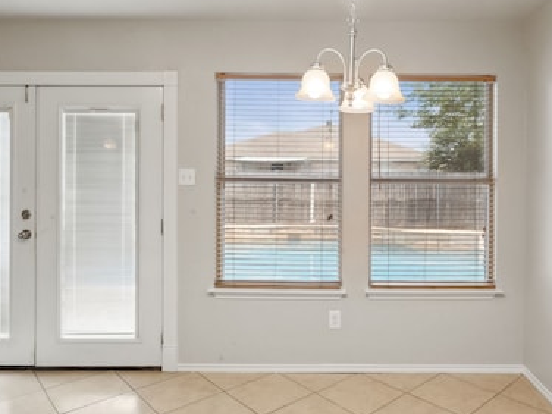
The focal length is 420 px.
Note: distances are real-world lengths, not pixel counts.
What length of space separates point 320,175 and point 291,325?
1.06 meters

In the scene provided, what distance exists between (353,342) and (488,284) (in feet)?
3.36

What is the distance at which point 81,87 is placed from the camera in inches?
121

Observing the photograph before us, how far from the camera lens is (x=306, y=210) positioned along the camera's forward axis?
294 centimetres

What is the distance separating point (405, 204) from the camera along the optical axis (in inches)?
111

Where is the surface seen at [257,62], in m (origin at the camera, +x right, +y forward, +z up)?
(-0.11, 2.91, 1.01)

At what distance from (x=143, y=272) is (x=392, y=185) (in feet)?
6.01

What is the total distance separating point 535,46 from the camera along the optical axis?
8.00 feet

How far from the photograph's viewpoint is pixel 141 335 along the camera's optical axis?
3138mm

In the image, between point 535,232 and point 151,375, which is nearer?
point 535,232

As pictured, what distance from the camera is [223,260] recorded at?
3074 mm

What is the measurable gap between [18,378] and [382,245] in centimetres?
259

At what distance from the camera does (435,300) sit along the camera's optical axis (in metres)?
2.80

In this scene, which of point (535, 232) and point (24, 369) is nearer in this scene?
point (535, 232)

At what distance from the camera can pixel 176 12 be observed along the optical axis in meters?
2.84

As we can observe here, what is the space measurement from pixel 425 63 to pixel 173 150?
184 cm

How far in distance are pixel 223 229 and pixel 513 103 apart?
86.5 inches

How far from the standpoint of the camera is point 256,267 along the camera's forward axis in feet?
9.94

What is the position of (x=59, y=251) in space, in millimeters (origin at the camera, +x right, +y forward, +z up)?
(-1447, 3174, -291)

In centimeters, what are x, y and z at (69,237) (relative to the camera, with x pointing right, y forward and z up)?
(-138, 317, -19)
